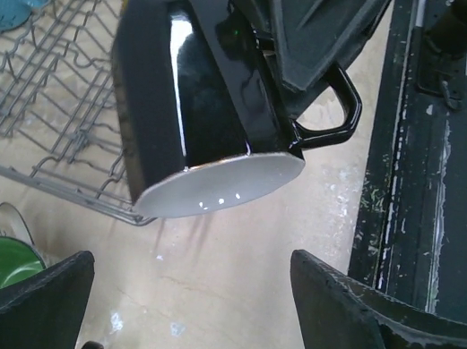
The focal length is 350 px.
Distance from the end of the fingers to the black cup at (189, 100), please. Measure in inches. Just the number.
2.6
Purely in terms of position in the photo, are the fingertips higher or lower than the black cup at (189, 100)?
lower
